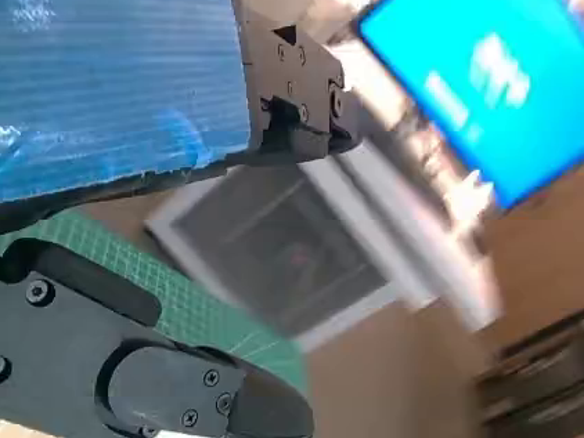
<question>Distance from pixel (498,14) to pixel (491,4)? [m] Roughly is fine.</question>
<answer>0.03 m</answer>
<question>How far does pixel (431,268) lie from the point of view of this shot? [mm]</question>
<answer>1343 mm</answer>
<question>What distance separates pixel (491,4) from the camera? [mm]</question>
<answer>1290 mm</answer>
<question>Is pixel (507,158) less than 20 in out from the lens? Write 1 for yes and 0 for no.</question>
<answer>0</answer>
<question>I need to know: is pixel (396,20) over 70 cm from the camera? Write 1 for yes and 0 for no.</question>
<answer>1</answer>
